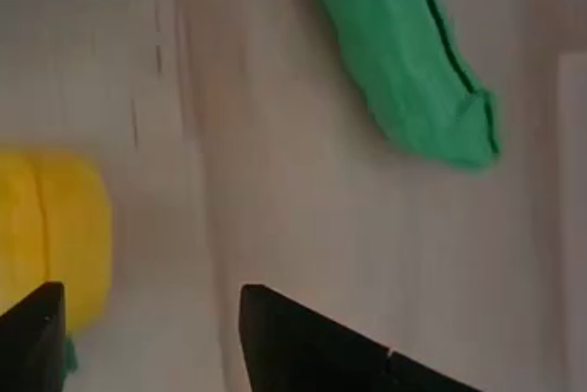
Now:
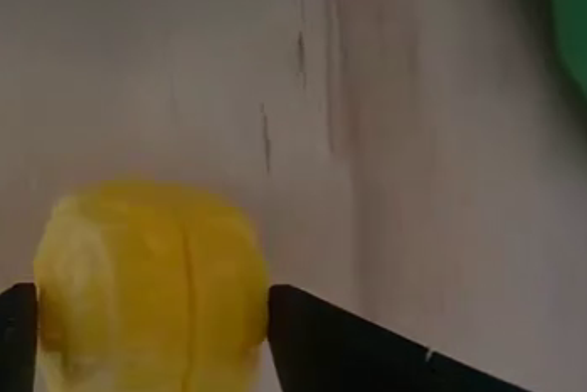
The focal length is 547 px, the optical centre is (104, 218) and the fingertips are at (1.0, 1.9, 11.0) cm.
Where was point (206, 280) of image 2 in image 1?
[57, 214]
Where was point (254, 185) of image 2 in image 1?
[129, 162]
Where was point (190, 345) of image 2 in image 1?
[47, 263]
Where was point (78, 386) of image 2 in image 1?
out of view
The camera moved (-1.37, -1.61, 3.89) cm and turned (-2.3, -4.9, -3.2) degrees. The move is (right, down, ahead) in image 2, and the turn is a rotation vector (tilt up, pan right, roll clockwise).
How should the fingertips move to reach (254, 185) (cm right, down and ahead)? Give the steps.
Same point in image 1: (129, 162)
Lens distortion: small
Corrected for the turn = (129, 162) rotated by (2.3, 4.9, 3.2) degrees = (180, 142)
Disparity in x = 180 - 254 = -74 px
Pixels from centre = 180 - 104 = 76 px
Depth = (focal length * move right - pixels from centre * move ahead) / disparity = (547 * (-1.37) - 76 * 3.89) / (-74) = (-749.39 - 295.64) / (-74) = -1045.03 / (-74) = 14.1 cm
Right of the camera = (x - centre x) * depth / focal length = (254 - 104) * 14.1 / 547 = 3.9 cm
Down from the camera = (y - centre y) * depth / focal length = (185 - 218) * 14.1 / 547 = -0.9 cm
Offset = (right, down, depth) - fingertips = (3.9, -0.9, 14.1) - (1.0, 1.9, 11.0) = (2.9, -2.8, 3.1) cm
Would the fingertips close on that exact spot? no
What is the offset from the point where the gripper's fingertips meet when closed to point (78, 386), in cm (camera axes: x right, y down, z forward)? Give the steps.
Same point in image 1: out of view, so can't triangulate
Estimated depth: about 10.6 cm
Right of the camera = (x - centre x) * depth / focal length = (78 - 104) * 10.6 / 547 = -0.5 cm
Down from the camera = (y - centre y) * depth / focal length = (386 - 218) * 10.6 / 547 = 3.3 cm
Offset = (right, down, depth) - fingertips = (-0.5, 3.3, 10.6) - (1.0, 1.9, 11.0) = (-1.5, 1.4, -0.4) cm
Would the fingertips close on that exact spot? maybe
